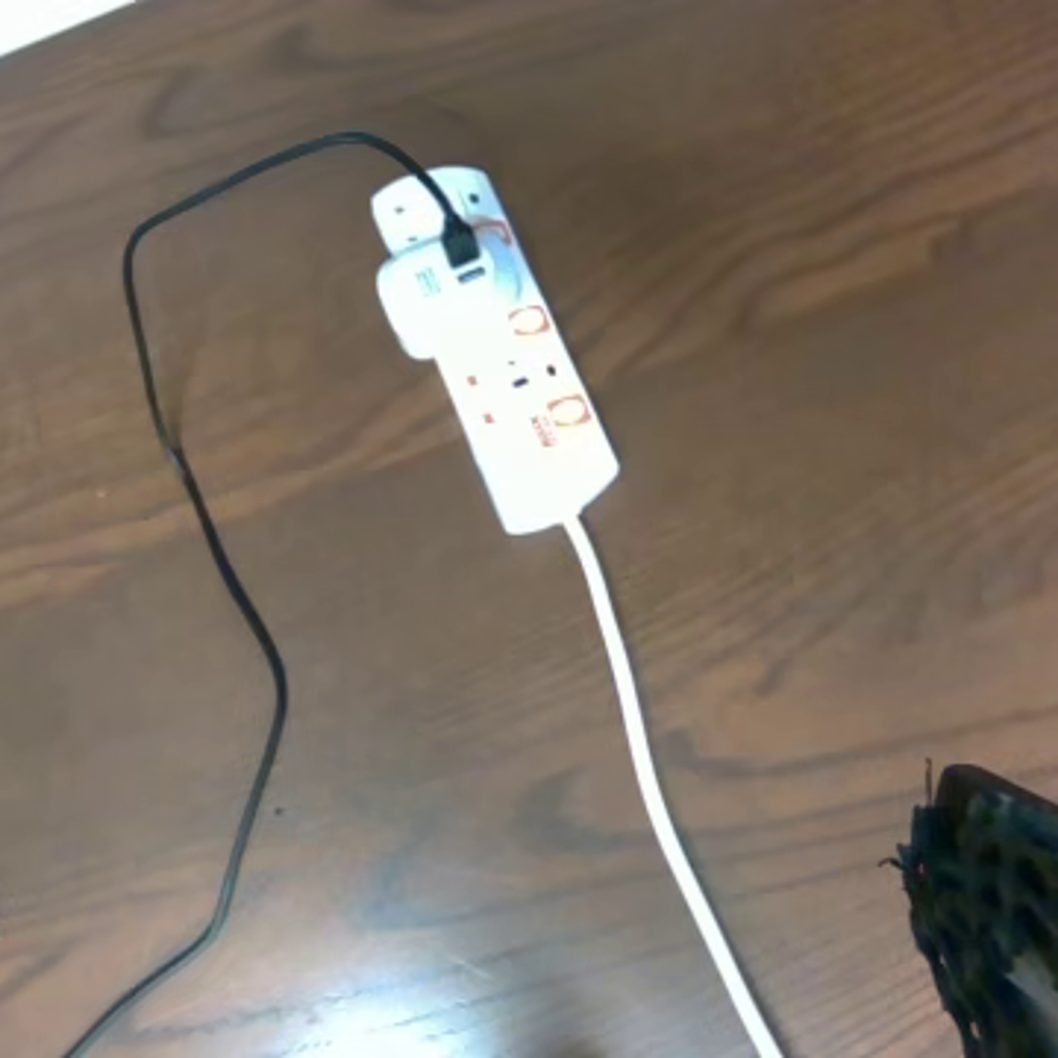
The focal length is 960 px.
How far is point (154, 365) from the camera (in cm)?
54.8
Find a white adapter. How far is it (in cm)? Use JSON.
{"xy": [471, 321], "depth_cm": 47.9}
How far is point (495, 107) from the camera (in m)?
0.56
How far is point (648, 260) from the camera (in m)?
0.52
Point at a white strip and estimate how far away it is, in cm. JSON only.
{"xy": [577, 530], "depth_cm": 49.1}
